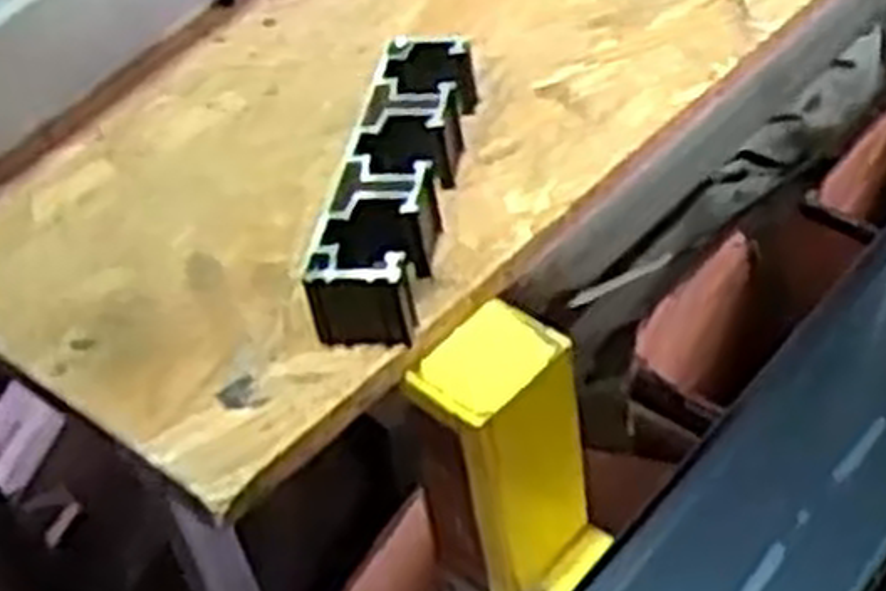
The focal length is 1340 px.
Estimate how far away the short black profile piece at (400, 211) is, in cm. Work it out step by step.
Edges: (436, 38), (345, 347)
Physical span ≈ 11.4 cm
Apparent span = √((436 - 345)² + (347 - 38)²) = 322 px
Distance = focal length × physical span / apparent span = 1340 × 11.4 / 322 = 47.4 cm
